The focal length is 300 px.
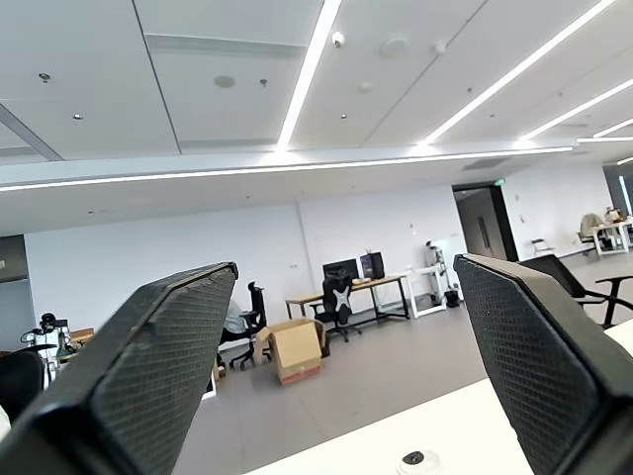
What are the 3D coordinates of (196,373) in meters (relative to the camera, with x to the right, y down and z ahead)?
(-0.033, 0.030, 0.074)

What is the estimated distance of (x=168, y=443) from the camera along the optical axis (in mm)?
63

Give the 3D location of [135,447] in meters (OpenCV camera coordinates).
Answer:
(-0.034, 0.034, 0.053)

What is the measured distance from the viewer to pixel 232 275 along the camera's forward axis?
0.10 metres

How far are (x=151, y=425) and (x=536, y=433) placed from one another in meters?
0.08

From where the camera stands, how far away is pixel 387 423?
512mm

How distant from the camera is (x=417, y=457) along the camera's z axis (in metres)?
0.41

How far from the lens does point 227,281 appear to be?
96 millimetres

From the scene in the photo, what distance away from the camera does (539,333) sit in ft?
0.20

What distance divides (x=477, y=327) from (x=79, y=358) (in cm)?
9.5

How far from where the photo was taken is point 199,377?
7.7 cm

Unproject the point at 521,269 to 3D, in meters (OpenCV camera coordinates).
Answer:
(0.047, 0.004, 0.073)

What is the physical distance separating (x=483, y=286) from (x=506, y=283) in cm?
1.2

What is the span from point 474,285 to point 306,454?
0.50m

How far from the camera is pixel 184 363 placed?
2.72 inches

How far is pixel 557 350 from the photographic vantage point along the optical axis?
56mm

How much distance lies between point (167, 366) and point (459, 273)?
87mm
